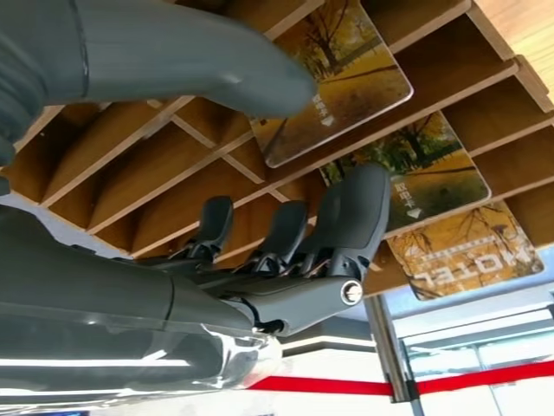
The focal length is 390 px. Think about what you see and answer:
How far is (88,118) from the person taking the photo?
0.621 ft

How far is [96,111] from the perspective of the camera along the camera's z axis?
0.186m

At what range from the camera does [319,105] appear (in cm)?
12.6

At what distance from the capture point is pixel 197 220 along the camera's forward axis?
175mm

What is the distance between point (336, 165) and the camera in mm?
165
